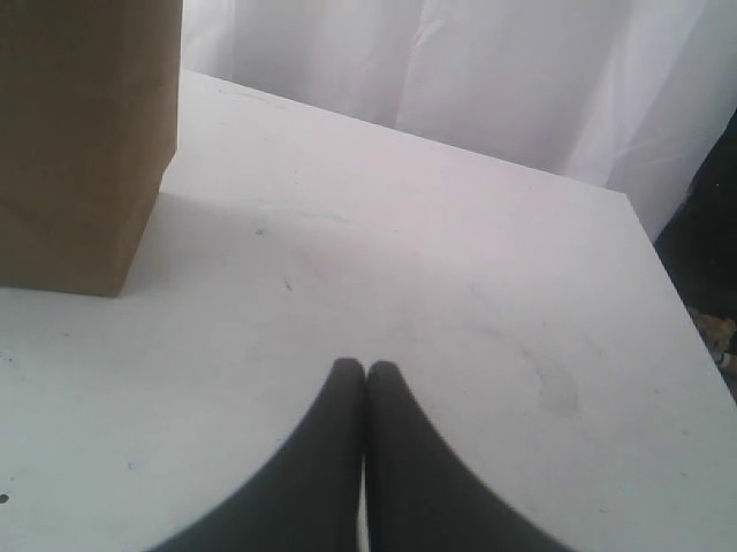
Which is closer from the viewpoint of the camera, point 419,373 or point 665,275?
point 419,373

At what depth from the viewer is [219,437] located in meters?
0.301

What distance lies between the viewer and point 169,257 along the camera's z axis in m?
0.416

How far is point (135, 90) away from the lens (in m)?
0.307

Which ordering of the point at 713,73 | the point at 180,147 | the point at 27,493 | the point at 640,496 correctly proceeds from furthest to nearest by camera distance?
the point at 713,73, the point at 180,147, the point at 640,496, the point at 27,493

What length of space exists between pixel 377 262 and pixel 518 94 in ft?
1.370

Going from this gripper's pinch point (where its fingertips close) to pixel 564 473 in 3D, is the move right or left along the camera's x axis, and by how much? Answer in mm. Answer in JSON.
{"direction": "right", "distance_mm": 115}

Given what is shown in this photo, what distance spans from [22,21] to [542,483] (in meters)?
0.352

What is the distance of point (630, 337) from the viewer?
0.460 meters

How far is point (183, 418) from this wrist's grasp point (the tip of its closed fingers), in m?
0.218

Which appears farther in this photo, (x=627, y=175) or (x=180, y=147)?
(x=627, y=175)

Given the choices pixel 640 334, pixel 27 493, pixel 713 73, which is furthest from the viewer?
pixel 713 73

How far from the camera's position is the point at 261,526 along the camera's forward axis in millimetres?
62

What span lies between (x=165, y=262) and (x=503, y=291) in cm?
26.9

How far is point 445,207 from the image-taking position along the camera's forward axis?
579 mm

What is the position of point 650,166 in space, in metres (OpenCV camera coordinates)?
(0.388, -0.117, 0.785)

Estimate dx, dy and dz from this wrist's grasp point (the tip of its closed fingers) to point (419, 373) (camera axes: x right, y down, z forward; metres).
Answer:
(0.035, 0.048, 0.253)

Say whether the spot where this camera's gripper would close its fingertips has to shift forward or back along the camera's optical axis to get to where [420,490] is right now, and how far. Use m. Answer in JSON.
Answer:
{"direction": "back", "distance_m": 0.048}

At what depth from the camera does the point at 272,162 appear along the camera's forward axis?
57.6 cm

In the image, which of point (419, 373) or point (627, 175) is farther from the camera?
point (627, 175)

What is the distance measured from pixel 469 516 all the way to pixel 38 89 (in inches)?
11.52

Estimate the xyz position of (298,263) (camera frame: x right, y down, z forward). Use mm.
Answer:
(-53, 10, 443)

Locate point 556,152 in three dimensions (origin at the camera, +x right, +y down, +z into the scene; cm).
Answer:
(26.6, -13.9, 80.1)

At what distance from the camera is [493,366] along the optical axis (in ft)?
1.293

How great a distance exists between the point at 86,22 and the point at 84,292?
0.567ft

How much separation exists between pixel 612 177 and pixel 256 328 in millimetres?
607

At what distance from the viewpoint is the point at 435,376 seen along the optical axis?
37.3 cm
